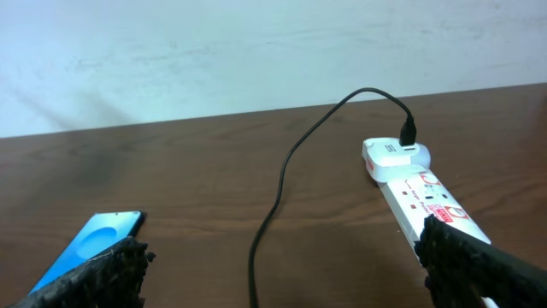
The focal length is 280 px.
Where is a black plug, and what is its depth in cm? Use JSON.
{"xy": [407, 139], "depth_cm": 32.6}
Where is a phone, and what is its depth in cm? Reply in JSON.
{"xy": [108, 227], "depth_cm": 34.1}
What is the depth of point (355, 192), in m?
0.36
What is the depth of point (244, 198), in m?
0.37
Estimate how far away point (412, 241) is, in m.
0.28
